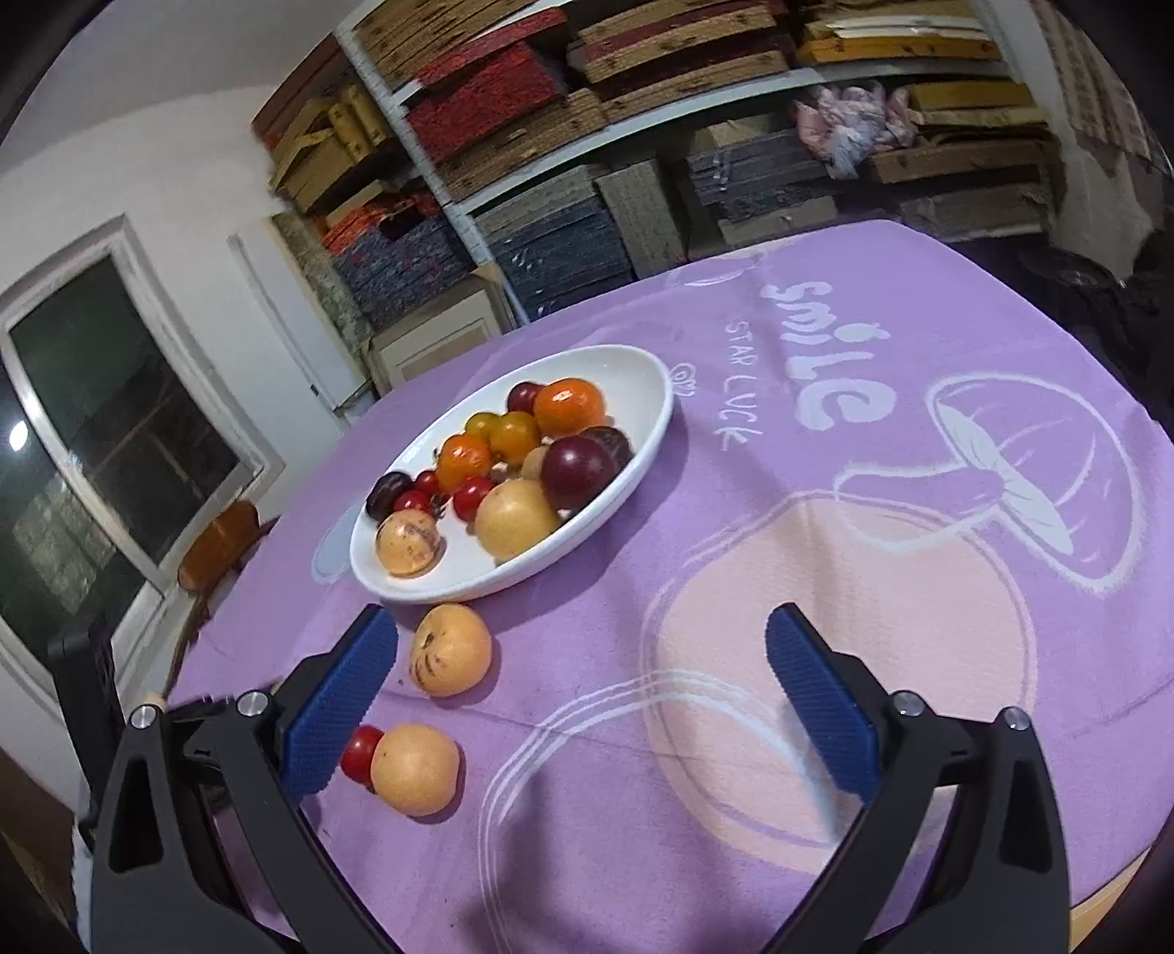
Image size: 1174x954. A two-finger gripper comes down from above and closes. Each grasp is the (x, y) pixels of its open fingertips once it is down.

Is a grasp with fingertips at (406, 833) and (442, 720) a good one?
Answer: Yes

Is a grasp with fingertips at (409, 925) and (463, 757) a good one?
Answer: No

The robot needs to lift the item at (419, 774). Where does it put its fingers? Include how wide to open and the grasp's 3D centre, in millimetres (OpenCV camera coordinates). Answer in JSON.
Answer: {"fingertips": [[401, 859], [455, 696]], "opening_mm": 88, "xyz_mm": [-68, 132, 163]}

